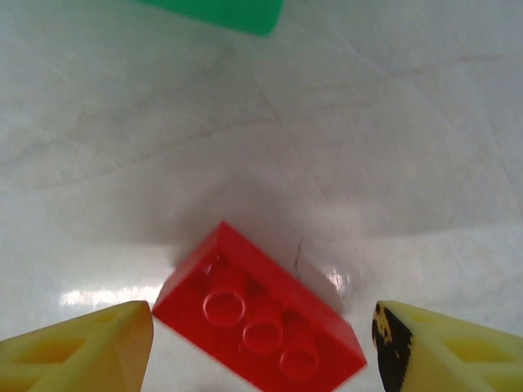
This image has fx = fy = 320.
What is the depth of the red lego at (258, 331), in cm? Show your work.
Physical size ≈ 3.6 cm
Edges: (229, 368), (298, 282)
Apparent size = √((298 - 229)² + (368 - 282)²) = 110 px
Depth = focal length · physical size / apparent size = 320 · 3.6 / 110 = 10.5 cm
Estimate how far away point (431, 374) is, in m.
0.06
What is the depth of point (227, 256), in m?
0.09
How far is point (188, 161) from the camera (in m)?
0.10
